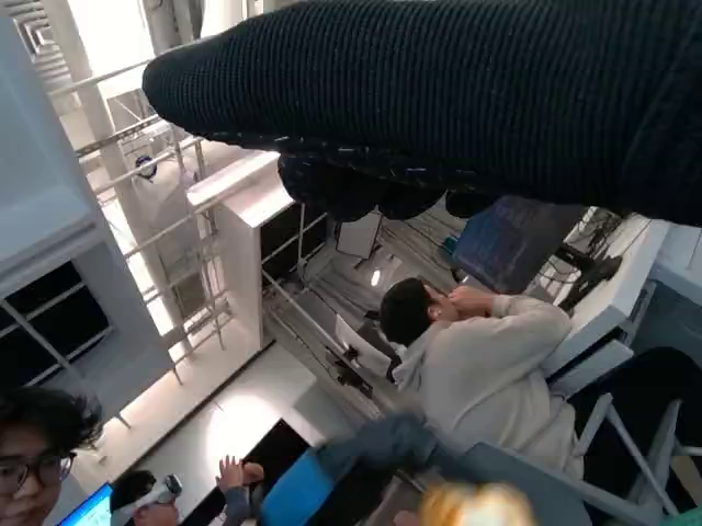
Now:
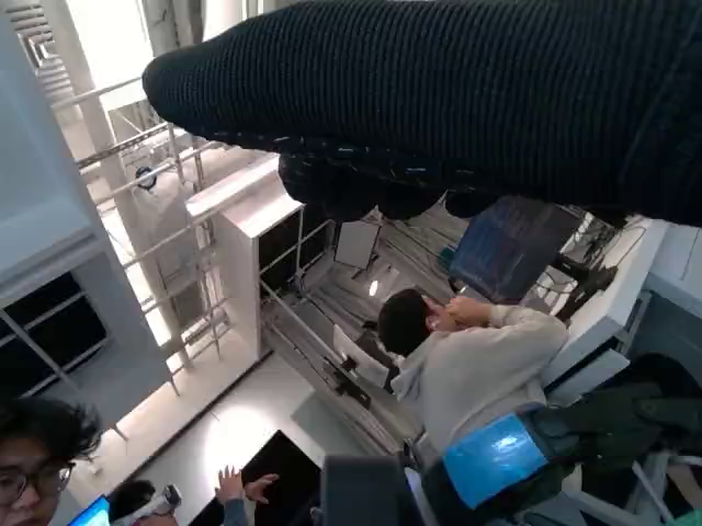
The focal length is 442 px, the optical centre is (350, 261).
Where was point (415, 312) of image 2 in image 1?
[416, 302]
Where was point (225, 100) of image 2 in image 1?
on the gripper
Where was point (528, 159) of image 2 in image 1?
on the gripper
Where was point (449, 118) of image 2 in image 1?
on the gripper
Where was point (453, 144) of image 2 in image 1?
on the gripper
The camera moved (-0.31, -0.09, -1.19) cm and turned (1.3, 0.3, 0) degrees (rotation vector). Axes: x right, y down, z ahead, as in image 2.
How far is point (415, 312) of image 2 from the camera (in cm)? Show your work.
In image 1: (416, 302)
Lens distortion: small
With the camera's turn undone = (416, 302) rotated by (-1.3, -0.3, 0) degrees = (414, 312)
Shift in x = 414 − 415 = -1 px, too small to triangulate
Depth ≈ 136.8 cm
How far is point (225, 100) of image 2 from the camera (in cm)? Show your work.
In image 1: it moves with the camera, so can't triangulate
Depth ≈ 7.9 cm
